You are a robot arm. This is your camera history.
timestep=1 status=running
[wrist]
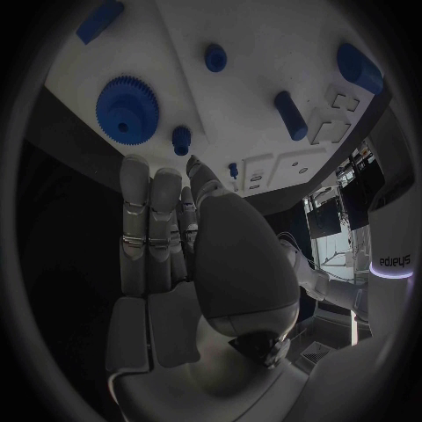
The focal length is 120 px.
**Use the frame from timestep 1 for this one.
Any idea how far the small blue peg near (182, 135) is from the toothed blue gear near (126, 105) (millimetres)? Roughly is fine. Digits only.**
62

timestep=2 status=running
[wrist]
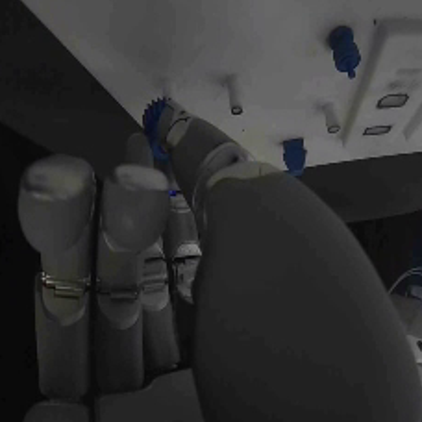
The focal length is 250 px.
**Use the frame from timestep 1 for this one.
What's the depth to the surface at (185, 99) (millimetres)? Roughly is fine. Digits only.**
91

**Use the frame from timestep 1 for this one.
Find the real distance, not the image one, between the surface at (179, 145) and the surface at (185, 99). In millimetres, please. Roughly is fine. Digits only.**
38

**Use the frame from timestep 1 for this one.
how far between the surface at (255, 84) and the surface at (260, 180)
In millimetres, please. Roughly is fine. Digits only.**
188

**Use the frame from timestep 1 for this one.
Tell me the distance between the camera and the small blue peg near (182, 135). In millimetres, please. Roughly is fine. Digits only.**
115

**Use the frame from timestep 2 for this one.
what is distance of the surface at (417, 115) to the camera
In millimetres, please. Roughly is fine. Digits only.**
159

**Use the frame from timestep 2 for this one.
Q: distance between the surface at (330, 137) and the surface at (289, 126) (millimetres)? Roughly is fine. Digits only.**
48

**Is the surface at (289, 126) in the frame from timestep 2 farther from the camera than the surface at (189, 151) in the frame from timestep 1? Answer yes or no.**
yes

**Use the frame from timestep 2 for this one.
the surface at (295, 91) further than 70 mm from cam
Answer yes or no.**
yes

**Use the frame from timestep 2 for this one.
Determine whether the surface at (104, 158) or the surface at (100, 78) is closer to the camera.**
surface at (100, 78)

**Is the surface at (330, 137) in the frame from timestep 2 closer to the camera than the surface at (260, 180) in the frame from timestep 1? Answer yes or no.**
yes

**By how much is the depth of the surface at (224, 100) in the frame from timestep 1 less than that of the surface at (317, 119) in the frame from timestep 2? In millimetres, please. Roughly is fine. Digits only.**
98

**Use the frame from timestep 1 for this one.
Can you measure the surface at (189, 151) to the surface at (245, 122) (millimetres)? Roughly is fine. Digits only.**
81

